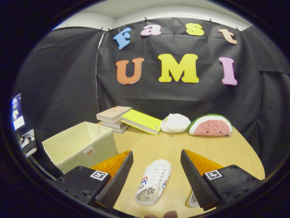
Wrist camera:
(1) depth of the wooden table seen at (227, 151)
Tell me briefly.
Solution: Depth: 296 millimeters.
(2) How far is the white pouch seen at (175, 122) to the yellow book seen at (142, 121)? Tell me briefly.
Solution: Roughly 213 millimeters in a straight line.
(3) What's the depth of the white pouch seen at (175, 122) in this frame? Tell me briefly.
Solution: 570 millimeters.
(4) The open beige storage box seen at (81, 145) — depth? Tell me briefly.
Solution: About 381 millimeters.
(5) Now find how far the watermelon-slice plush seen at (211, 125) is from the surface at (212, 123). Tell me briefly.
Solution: 19 millimeters
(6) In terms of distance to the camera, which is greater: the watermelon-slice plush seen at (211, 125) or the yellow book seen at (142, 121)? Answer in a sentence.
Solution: I'd go with the yellow book.
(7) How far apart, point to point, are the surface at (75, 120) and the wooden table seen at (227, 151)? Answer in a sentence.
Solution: I get 1297 millimeters.
